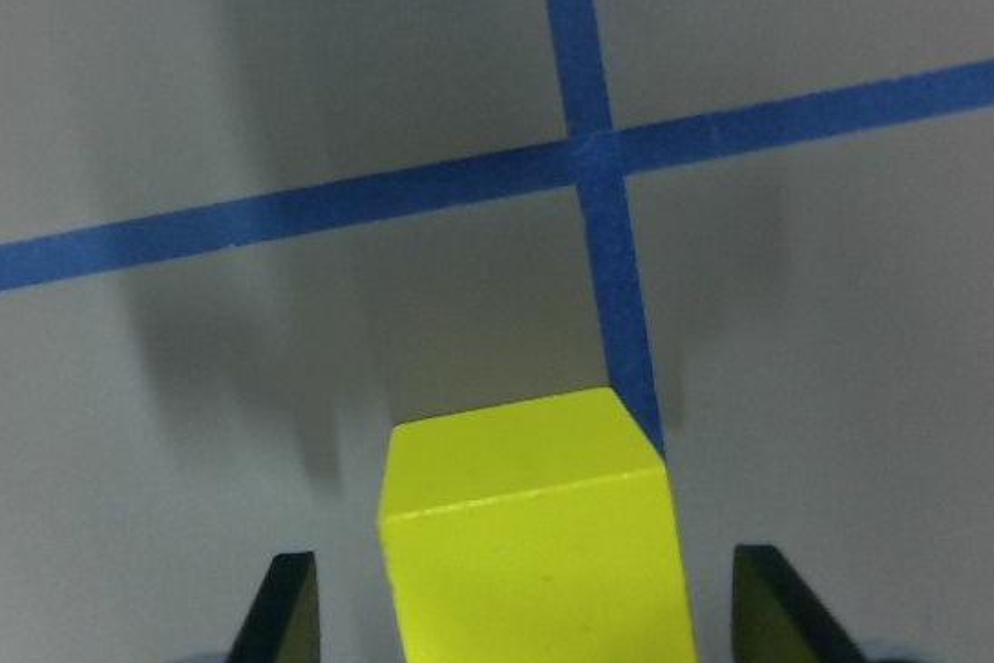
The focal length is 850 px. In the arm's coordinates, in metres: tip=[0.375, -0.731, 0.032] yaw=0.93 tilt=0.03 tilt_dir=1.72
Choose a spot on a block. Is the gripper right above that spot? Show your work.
Block: pixel (530, 536)
Where the gripper would land: (522, 582)
Offset right in the picture ≈ 0.001 m
Offset up in the picture ≈ 0.016 m
Picture right, in the arm's axes = (cos(yaw), sin(yaw)) = (cos(0.93), sin(0.93)) = (0.598, 0.802)
Picture up, in the arm's axes = (-sin(yaw), cos(yaw)) = (-0.802, 0.598)
Move = offset right × picture right + offset up × picture up = 0.001 × (0.598, 0.802) + 0.016 × (-0.802, 0.598) = (-0.012, 0.010) m
Target = tip + move = (0.375, -0.731) + (-0.012, 0.010) = (0.363, -0.721) m
Length of the move = √((-0.012)² + 0.010²) = 0.016 m
Lined up (within 0.02 m)? 0.016 < 0.02, so yes
